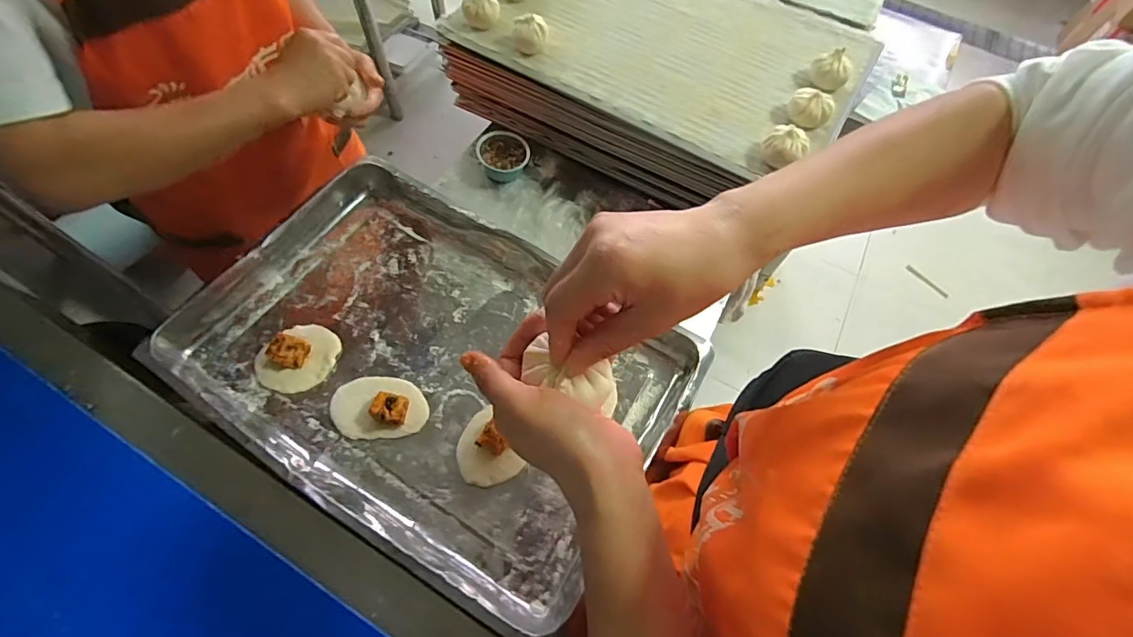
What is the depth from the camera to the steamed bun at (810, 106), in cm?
68.8
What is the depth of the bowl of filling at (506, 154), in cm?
78.8
